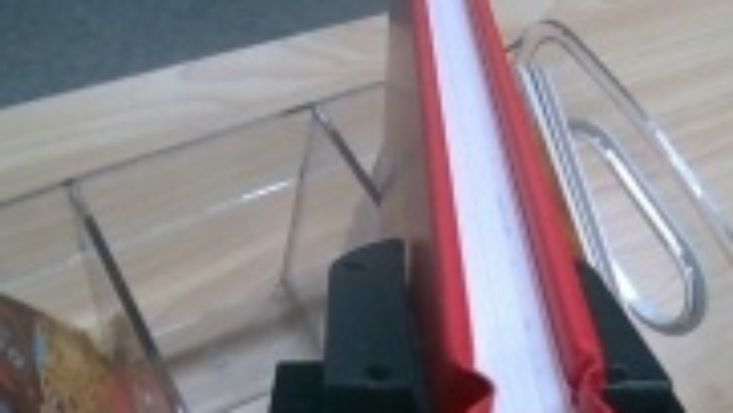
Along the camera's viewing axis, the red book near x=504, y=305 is 8.2 centimetres out.
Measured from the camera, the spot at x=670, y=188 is 26.8 centimetres away.
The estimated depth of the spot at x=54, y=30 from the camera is 134.2 centimetres.
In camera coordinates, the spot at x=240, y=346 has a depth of 36.7 centimetres.
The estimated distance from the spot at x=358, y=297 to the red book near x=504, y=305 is 2.3 centimetres.
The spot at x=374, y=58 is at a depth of 46.5 centimetres.
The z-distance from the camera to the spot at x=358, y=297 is 10.0 centimetres.
